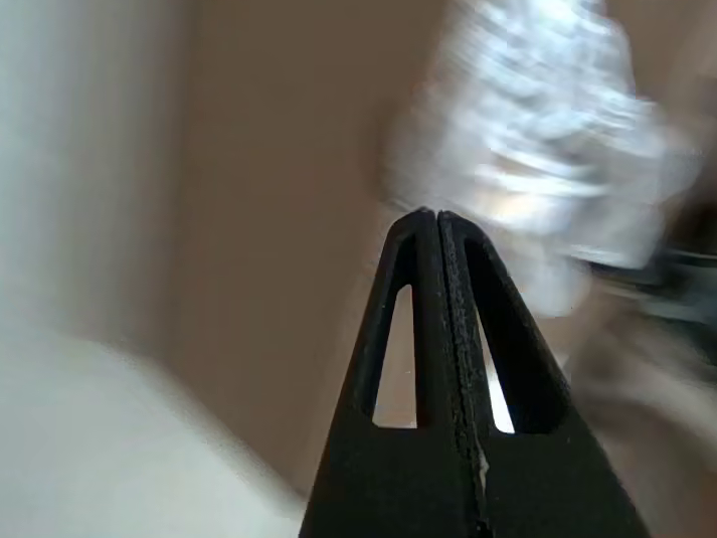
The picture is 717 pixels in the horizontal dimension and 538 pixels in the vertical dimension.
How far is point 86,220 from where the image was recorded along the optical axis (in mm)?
250

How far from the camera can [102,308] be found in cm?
27.4

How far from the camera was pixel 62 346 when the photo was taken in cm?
27.2

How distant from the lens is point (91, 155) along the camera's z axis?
0.238 m

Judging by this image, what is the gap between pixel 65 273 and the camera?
0.838ft

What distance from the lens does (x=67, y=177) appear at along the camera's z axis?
236 mm
